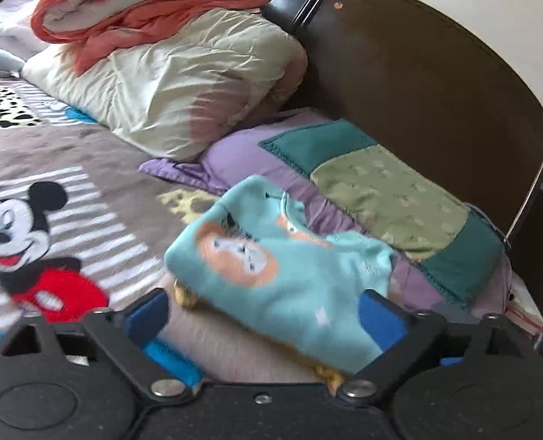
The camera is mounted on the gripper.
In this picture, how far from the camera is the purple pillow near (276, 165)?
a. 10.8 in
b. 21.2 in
b
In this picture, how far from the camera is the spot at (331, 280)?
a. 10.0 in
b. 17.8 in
a
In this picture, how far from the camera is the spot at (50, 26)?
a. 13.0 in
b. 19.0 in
b
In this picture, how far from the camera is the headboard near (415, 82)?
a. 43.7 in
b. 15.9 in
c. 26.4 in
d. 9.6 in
c
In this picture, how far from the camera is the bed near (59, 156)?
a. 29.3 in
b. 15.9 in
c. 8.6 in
b
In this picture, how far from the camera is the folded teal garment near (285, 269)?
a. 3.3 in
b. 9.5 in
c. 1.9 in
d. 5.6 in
b
